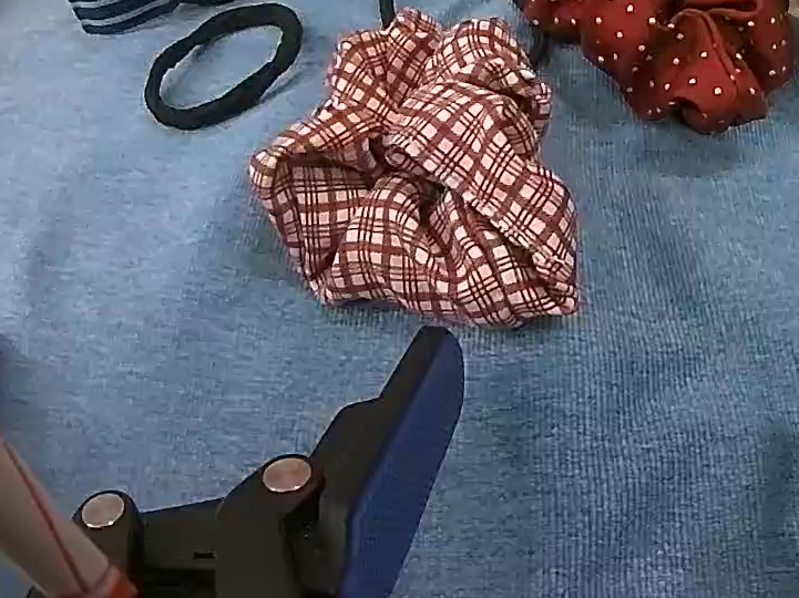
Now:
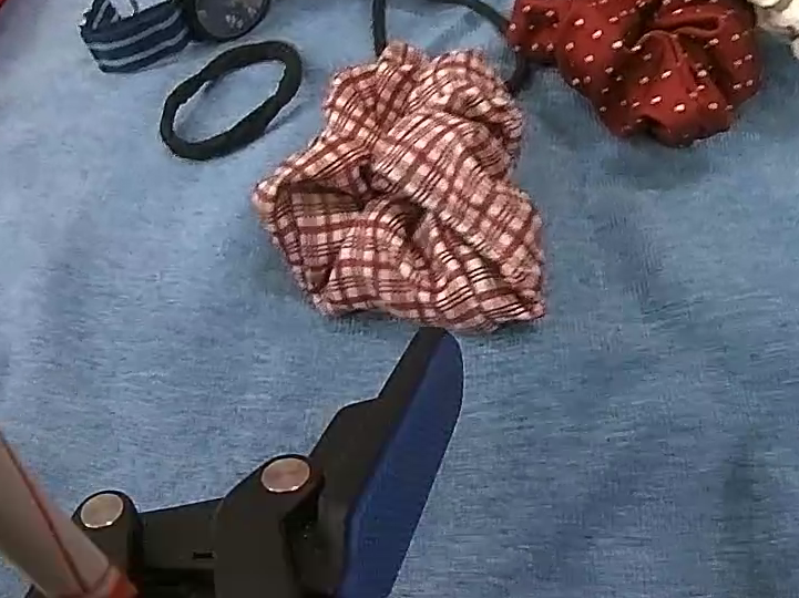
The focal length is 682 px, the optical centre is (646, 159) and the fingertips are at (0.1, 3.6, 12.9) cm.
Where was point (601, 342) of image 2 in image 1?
[630, 342]
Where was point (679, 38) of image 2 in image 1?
[714, 18]
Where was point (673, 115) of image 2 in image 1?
[711, 99]
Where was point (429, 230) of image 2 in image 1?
[448, 212]
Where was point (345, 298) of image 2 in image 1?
[349, 286]
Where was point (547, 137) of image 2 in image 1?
[568, 117]
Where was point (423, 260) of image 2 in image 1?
[440, 246]
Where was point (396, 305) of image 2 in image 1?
[407, 295]
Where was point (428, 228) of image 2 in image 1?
[447, 211]
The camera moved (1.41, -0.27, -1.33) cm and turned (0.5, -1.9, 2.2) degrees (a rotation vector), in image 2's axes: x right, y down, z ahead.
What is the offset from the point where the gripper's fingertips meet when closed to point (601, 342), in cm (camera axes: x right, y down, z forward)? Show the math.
In image 1: (630, 342)
Lens distortion: small
Corrected for the turn = (630, 342) rotated by (-0.5, 1.9, -2.2) degrees = (660, 348)
Disparity in x = 660 - 601 = 59 px
Pixels from centre = 660 - 646 = 14 px
Depth = (focal length · move right - pixels from centre · move ahead) / disparity = (682 · 1.41 - 14 · (-1.33)) / 59 = (961.62 - (-18.62)) / 59 = 980.24 / 59 = 16.6 cm
Right of the camera = (x - centre x) · depth / focal length = (601 - 646) · 16.6 / 682 = -1.1 cm
Down from the camera = (y - centre y) · depth / focal length = (342 - 159) · 16.6 / 682 = 4.5 cm
Offset = (right, down, depth) - fingertips = (-1.1, 4.5, 16.6) - (0.1, 3.6, 12.9) = (-1.2, 0.9, 3.7) cm
If I closed now, would that point be between the fingertips? no
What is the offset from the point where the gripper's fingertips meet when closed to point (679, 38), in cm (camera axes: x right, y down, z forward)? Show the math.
In image 1: (714, 18)
Lens distortion: small
Corrected for the turn = (714, 18) rotated by (-0.5, 1.9, -2.2) degrees = (731, 21)
Disparity in x = 731 - 679 = 52 px
Pixels from centre = 731 - 646 = 85 px
Depth = (focal length · move right - pixels from centre · move ahead) / disparity = (682 · 1.41 - 85 · (-1.33)) / 52 = (961.62 - (-113.05)) / 52 = 1074.67 / 52 = 20.7 cm
Right of the camera = (x - centre x) · depth / focal length = (679 - 646) · 20.7 / 682 = 1.0 cm
Down from the camera = (y - centre y) · depth / focal length = (38 - 159) · 20.7 / 682 = -3.7 cm
Offset = (right, down, depth) - fingertips = (1.0, -3.7, 20.7) - (0.1, 3.6, 12.9) = (0.9, -7.3, 7.8) cm
If I closed now, would that point be between the fingertips? no
